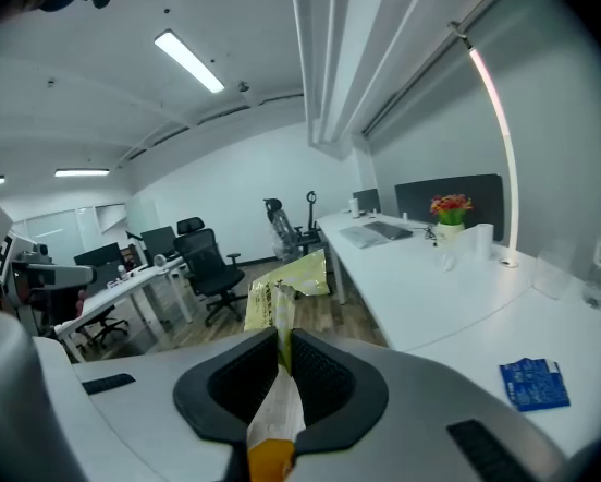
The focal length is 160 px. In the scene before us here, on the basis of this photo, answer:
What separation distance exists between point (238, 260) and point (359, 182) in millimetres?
2719

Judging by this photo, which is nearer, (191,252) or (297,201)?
(191,252)

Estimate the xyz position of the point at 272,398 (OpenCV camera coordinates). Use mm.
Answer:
(-144, 938, 739)

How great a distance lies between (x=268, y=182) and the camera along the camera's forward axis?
301.1 cm

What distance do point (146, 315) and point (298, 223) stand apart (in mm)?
3154

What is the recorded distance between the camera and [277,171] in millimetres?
2965

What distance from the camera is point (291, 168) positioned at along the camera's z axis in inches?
115.88

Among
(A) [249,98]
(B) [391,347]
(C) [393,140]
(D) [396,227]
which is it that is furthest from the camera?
(A) [249,98]

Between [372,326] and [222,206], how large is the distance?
3.243m

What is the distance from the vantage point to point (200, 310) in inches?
75.18

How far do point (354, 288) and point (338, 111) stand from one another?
7.154ft

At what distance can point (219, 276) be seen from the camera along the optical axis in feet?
5.729

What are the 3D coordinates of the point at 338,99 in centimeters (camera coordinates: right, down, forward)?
(47.4, -166.0, 162.3)

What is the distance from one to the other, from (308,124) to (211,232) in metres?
1.937

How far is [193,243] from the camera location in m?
1.731

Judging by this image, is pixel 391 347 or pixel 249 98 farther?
pixel 249 98

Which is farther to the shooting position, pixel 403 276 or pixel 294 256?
pixel 294 256

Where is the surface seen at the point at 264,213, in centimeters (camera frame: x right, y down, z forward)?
(-70.3, -54.4, 313.6)

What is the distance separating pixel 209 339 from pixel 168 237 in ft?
5.301

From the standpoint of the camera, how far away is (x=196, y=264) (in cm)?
168.9

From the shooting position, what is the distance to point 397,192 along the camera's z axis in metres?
1.096

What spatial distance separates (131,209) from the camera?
127.55 inches

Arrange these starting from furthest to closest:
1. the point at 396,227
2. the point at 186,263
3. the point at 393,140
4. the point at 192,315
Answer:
1. the point at 192,315
2. the point at 186,263
3. the point at 393,140
4. the point at 396,227
